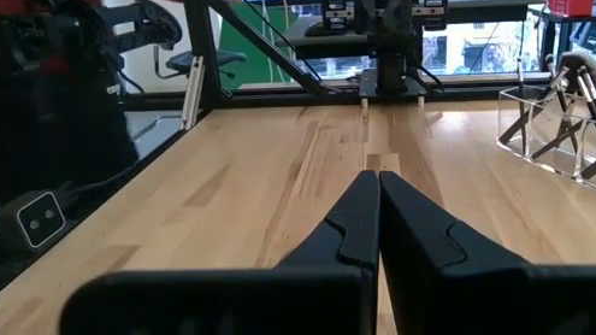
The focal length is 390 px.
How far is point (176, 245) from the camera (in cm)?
38.3
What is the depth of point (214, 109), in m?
0.771
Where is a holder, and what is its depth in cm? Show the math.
Location: (564, 147)
Opposite edges: (568, 176), (587, 107)
Span in pixels = √((587 − 568)² + (176 − 107)²) = 72 px
Real span ≈ 8.5 cm
Distance from the camera = focal length × real span / span in pixels = 390 × 8.5 / 72 = 46.0 cm
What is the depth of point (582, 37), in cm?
314.7
